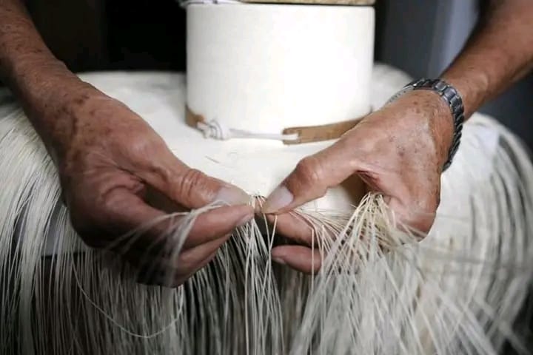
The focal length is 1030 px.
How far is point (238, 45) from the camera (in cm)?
73.4
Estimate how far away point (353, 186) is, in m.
0.72
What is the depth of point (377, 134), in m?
0.69
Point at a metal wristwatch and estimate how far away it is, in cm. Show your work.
Position in the image: (448, 100)
Edge pixels: (423, 78), (460, 143)
Apparent span = √((460 - 423)² + (143 - 78)²) = 75 px
True span ≈ 5.5 cm
Depth = focal length × true span / apparent span = 1030 × 5.5 / 75 = 75.5 cm
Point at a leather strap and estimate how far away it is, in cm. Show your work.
Position in the image: (300, 131)
Edge pixels: (185, 120), (354, 126)
Apparent span = √((354 - 185)² + (126 - 120)²) = 169 px
True span ≈ 12.5 cm
Depth = focal length × true span / apparent span = 1030 × 12.5 / 169 = 76.2 cm
